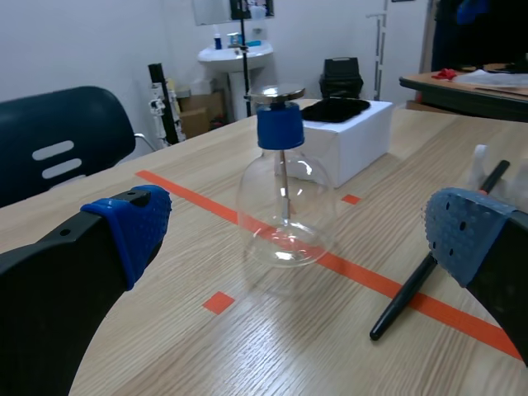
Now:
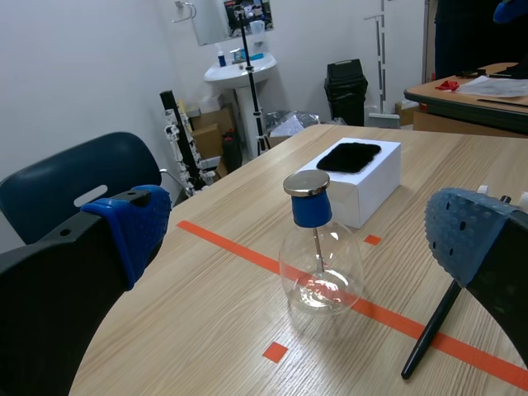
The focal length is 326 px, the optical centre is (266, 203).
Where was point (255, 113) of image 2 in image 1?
[245, 96]
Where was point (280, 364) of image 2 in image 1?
[222, 316]
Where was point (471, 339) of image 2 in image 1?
[457, 302]
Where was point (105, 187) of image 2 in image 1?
[71, 143]
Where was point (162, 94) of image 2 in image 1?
[150, 66]
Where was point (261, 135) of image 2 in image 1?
hidden
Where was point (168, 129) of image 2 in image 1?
[153, 103]
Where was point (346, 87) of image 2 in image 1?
[342, 84]
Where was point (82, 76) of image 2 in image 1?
[66, 35]
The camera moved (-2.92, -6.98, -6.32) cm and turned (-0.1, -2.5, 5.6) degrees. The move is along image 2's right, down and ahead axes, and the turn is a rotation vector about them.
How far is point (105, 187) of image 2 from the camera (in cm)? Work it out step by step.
Same point in image 1: (71, 143)
Lens distortion: small
With the camera's turn undone = (71, 143) rotated by (0.1, 2.5, -5.6) degrees = (85, 162)
Disparity in y = 162 - 187 = -25 px
Pixels from centre = 162 - 203 = -41 px
Depth = (focal length * move down - pixels from centre * move ahead) / disparity = (326 * (-6.98) - (-41) * (-6.32)) / (-25) = (-2275.48 - 259.12) / (-25) = -2534.6 / (-25) = 101.4 cm
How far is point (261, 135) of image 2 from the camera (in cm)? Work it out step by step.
Same point in image 1: hidden, so can't triangulate
Depth ~ 199.9 cm
